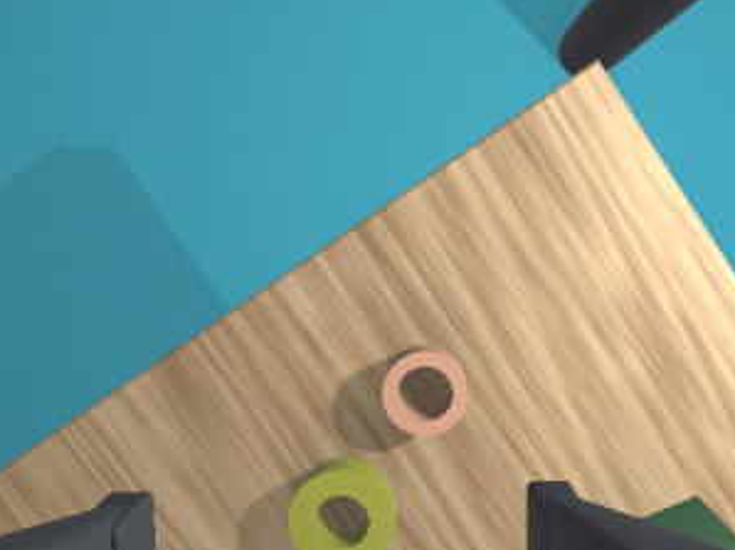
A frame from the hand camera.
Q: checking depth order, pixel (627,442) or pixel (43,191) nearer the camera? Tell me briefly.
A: The closer one is pixel (627,442).
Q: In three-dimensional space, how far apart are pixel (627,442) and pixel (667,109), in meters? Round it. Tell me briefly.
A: Around 0.78 metres, point to point.
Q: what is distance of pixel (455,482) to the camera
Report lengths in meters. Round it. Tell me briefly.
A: Maybe 0.39 metres.
